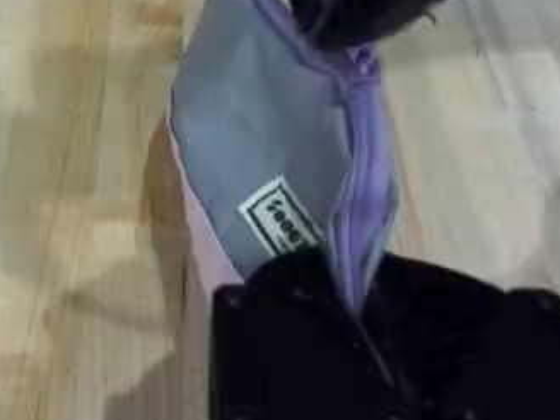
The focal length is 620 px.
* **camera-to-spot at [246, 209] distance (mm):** 214
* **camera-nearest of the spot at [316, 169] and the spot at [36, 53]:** spot at [316, 169]
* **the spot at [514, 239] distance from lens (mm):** 384
